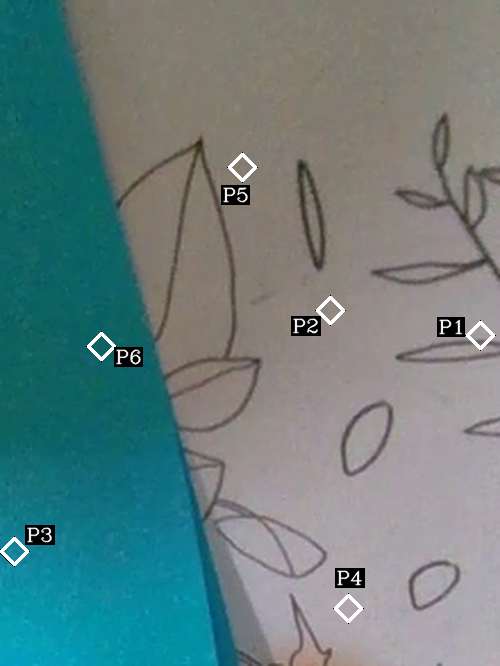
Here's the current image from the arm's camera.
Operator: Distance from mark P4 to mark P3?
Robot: 33 mm.
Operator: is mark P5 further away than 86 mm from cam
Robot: No.
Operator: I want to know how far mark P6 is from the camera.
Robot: 74 mm.
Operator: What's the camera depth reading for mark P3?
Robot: 86 mm.
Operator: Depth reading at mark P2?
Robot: 69 mm.
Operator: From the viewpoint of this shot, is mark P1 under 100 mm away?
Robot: Yes.
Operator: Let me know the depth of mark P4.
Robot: 81 mm.
